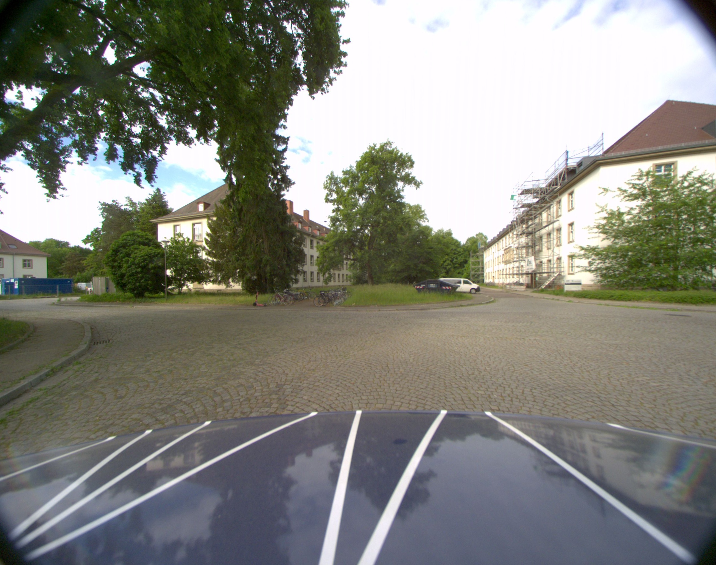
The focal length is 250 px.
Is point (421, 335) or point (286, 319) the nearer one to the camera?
point (421, 335)

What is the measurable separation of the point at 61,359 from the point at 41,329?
282 inches

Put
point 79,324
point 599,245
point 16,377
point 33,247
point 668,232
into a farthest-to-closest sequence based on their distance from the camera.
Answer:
point 33,247, point 599,245, point 668,232, point 79,324, point 16,377

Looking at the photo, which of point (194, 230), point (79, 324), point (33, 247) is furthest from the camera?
point (33, 247)

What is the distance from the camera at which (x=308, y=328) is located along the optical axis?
29.8 feet

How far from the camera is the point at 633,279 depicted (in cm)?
1814

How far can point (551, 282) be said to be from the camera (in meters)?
32.8

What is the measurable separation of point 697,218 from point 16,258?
107986mm

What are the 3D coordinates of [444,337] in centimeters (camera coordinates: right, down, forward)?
(242, 149, 720)

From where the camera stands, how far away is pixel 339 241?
37.7 metres

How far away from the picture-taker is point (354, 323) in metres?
10.1

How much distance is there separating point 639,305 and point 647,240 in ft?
18.5

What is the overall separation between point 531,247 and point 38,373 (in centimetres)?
4645

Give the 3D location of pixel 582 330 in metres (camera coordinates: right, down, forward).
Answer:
(7.03, 1.41, 7.90)

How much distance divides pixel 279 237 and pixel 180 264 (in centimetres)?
1003

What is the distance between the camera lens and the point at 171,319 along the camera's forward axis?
489 inches

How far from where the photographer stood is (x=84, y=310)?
59.8 feet

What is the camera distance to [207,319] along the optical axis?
12.4 m

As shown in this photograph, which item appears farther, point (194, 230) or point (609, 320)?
point (194, 230)

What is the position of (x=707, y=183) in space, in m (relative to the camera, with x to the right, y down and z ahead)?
(22.91, -6.68, 16.55)

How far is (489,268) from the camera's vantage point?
3067 inches

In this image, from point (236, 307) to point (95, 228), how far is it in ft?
299

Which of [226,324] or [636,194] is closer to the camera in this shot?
[226,324]
